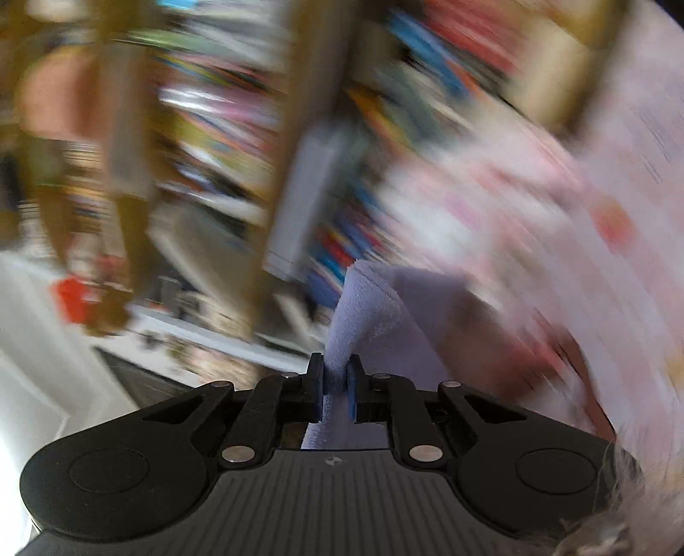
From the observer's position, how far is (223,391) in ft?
0.272

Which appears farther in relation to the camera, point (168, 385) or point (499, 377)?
point (168, 385)

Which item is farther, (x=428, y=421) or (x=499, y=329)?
(x=499, y=329)

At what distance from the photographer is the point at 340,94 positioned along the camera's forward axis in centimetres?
39.8

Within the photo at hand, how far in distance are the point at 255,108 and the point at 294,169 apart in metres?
0.095

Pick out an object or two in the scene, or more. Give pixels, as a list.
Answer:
- lilac garment (376, 317)

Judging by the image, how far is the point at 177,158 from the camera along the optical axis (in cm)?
45.2

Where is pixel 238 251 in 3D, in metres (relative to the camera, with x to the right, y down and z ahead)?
(-0.172, -0.061, 0.579)

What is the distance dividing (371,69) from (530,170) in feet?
0.847

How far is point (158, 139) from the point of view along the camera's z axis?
42.0 centimetres

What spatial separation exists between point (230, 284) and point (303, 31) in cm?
38.9

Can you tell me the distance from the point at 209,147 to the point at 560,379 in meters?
0.530

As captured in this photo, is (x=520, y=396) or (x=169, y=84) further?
(x=169, y=84)

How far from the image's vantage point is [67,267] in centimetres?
60.0

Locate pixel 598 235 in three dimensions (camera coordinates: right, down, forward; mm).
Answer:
(239, -44, 207)

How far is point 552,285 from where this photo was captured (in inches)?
10.31

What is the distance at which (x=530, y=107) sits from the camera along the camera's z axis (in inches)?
10.36

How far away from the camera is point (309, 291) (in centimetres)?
63.4
